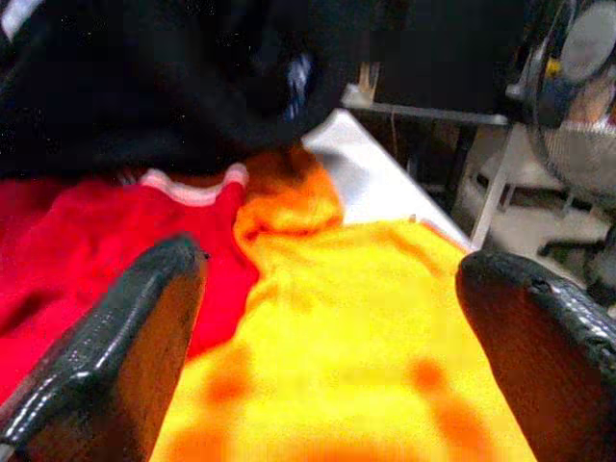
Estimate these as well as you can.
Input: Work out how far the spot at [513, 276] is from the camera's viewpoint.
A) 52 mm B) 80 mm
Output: B
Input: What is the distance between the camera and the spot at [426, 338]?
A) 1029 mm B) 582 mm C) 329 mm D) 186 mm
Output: D
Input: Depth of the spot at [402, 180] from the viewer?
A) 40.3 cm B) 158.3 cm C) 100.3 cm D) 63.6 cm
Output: A
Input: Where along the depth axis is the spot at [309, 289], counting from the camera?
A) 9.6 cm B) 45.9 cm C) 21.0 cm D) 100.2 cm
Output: C
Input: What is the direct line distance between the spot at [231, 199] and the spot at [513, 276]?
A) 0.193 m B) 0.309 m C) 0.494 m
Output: A
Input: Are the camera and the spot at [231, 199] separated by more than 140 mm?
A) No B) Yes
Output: B
